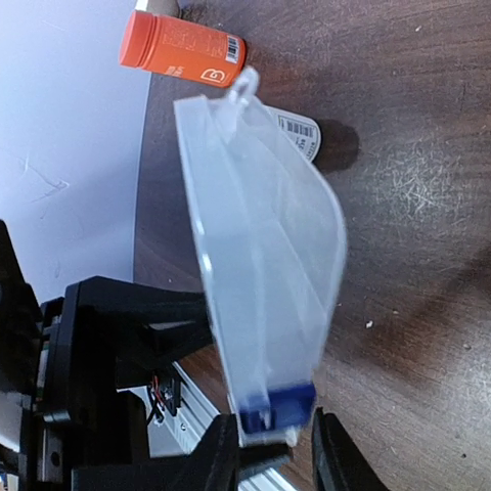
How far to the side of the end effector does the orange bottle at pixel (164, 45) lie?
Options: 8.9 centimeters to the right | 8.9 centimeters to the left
8.9 centimeters to the left
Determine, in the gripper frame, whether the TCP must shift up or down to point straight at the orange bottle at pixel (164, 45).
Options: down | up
up
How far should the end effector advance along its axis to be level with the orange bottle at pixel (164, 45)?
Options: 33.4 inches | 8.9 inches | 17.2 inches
8.9 inches
